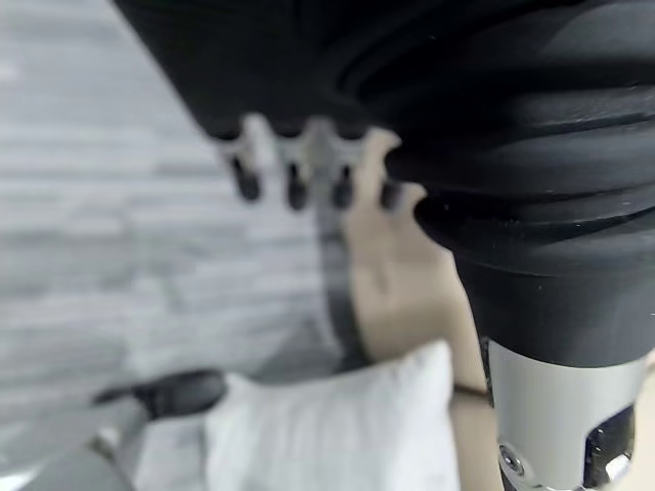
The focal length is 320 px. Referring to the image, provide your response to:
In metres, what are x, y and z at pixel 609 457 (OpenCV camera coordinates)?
(0.079, 0.056, 0.091)

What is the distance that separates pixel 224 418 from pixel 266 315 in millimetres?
192

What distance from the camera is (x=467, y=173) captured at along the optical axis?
64mm

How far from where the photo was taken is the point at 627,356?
79 millimetres

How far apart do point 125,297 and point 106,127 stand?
310 millimetres

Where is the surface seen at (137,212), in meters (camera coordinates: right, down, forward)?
(-0.351, -0.092, 0.574)

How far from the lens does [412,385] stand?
1.157ft

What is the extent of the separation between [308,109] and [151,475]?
24.22 inches

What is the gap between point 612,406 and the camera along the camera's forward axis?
3.35 inches

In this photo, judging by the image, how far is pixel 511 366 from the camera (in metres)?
0.10

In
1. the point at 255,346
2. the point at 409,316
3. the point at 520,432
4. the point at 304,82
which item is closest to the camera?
the point at 304,82

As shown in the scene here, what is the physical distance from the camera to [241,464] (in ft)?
1.37

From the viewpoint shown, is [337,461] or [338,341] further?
[338,341]

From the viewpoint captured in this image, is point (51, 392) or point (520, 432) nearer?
point (520, 432)

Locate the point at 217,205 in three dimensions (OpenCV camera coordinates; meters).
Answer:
(-0.225, -0.113, 0.618)

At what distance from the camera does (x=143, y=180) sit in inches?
23.07

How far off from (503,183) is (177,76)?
0.07 metres

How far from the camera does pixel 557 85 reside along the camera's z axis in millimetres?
52

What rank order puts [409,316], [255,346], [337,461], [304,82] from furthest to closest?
[255,346] > [409,316] > [337,461] > [304,82]

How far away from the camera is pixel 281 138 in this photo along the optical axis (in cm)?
10.5

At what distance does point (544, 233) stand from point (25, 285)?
69.3 centimetres

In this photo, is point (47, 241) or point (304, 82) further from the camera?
point (47, 241)

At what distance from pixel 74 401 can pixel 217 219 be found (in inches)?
14.52
